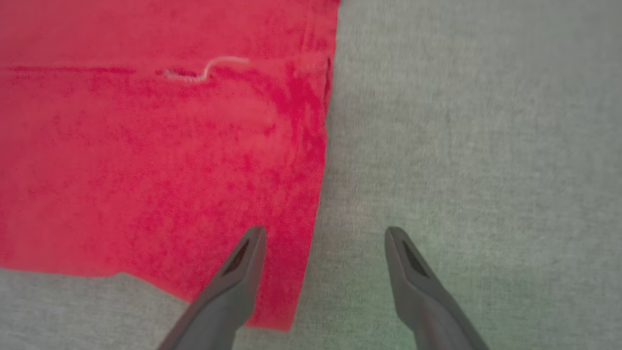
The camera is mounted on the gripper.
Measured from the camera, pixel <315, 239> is 0.131 m away.
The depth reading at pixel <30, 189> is 0.135 m.
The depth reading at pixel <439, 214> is 0.132 m.
